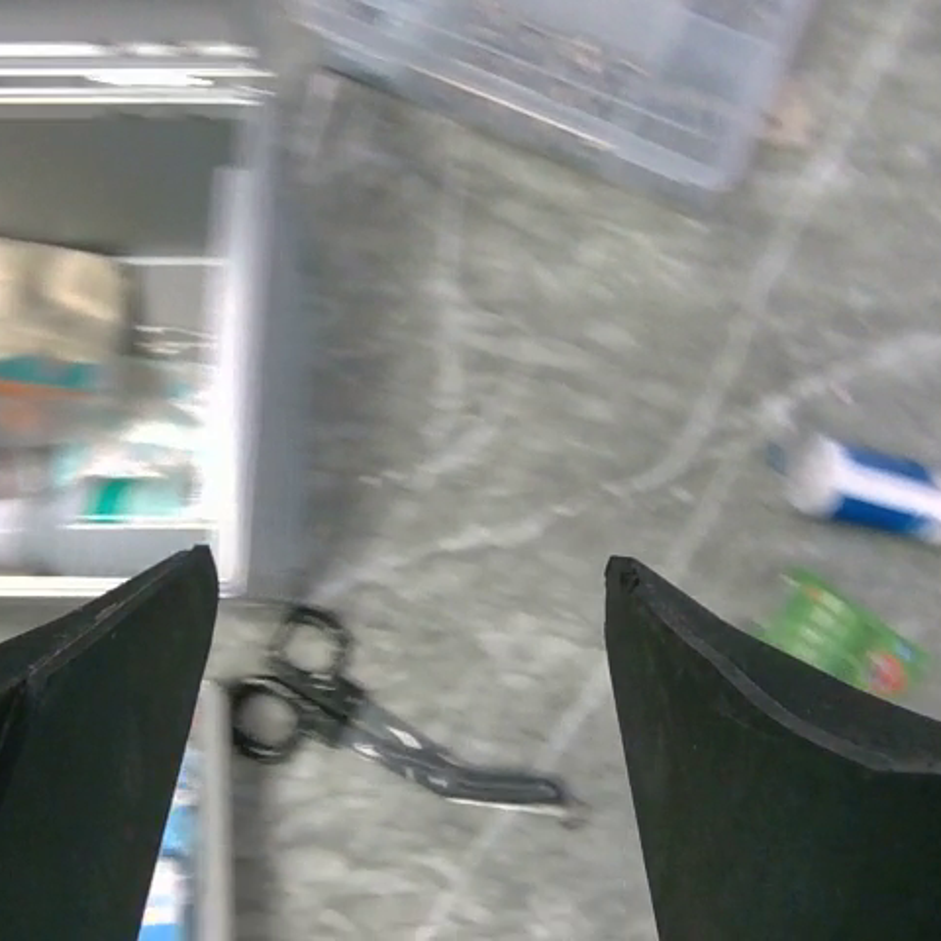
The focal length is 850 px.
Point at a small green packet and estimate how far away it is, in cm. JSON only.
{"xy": [822, 628], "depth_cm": 33.0}
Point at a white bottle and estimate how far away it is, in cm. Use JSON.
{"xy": [100, 528], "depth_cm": 35.0}
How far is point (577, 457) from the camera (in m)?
0.363
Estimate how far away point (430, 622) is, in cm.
35.0
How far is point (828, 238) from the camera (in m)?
0.382
